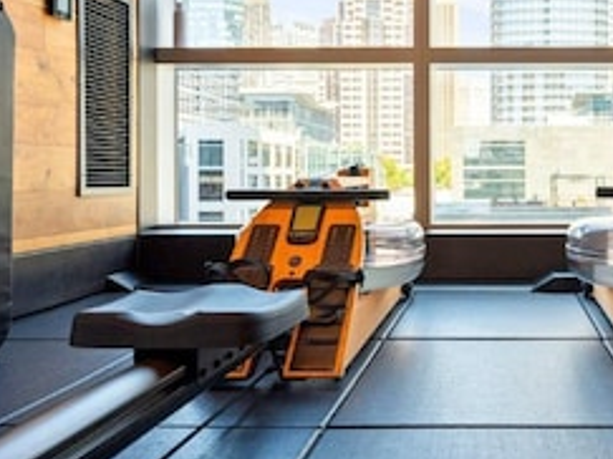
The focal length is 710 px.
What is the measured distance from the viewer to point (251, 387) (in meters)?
2.37

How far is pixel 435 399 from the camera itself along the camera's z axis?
207 cm

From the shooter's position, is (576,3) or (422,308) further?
(576,3)

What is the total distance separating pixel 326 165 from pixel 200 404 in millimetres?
2659

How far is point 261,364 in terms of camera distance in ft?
8.32

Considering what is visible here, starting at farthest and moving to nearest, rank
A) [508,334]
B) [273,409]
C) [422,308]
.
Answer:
[422,308], [508,334], [273,409]

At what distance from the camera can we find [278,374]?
7.99ft

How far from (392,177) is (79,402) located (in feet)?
10.6

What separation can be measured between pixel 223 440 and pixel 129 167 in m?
2.75

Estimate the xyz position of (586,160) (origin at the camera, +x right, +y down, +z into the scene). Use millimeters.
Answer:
(1789, -440, 4250)

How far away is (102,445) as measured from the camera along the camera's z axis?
4.48ft

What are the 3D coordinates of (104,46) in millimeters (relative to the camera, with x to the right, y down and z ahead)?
(-1018, -996, 4159)

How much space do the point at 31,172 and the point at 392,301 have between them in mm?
1720

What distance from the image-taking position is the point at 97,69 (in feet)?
13.4

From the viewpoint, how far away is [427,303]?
3550 mm

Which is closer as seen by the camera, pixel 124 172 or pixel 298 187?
pixel 298 187

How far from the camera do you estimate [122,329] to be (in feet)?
5.53

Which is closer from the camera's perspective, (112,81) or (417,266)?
(417,266)

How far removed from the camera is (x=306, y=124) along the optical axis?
467 cm

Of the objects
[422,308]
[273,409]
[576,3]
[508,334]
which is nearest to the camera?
[273,409]

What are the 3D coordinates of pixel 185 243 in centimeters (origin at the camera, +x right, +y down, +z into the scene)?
(-64, 7, 443)

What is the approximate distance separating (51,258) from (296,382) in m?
1.80

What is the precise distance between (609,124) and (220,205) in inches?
99.0
